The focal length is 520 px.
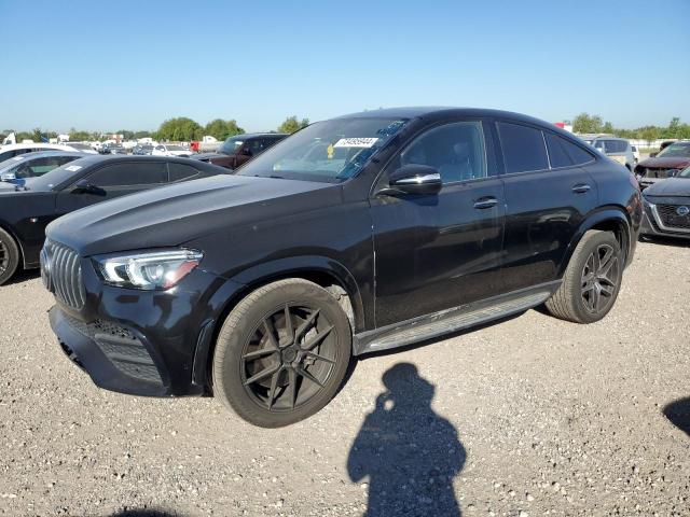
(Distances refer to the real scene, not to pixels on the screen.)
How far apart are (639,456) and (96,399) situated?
310cm

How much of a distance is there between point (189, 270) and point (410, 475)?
1.46 metres

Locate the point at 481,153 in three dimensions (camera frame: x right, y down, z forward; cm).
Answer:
(97, -75, 370)

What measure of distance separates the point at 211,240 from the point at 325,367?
1.01 metres

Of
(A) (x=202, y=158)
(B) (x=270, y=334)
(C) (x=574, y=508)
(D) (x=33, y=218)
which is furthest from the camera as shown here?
(A) (x=202, y=158)

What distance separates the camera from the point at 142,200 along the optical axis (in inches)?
127

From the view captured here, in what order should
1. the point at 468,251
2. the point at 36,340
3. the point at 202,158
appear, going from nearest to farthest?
the point at 468,251
the point at 36,340
the point at 202,158

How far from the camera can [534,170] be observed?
392cm

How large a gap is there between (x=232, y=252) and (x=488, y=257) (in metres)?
1.82

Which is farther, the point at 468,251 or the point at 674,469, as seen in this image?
the point at 468,251

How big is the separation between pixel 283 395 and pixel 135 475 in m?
0.83

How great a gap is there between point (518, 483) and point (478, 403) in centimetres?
75

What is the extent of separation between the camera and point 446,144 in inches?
140

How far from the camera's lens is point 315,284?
113 inches

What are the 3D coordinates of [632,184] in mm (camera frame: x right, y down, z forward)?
(2535, -652, 4574)

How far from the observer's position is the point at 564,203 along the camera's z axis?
396cm

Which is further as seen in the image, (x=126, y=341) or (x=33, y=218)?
(x=33, y=218)

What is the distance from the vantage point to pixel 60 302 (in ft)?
9.45

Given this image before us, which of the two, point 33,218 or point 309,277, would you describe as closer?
point 309,277

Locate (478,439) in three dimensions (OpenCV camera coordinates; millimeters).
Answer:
(718, 980, 2797)

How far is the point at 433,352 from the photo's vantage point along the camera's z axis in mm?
3867

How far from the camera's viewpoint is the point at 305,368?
9.76 ft

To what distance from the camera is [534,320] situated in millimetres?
4566
